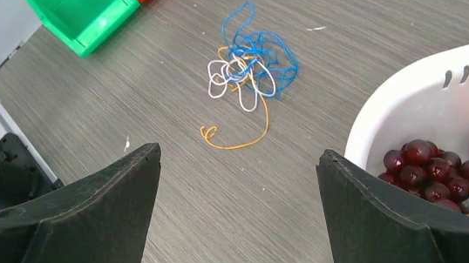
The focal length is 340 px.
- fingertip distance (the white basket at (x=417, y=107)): 168 mm
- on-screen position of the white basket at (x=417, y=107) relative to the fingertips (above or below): above
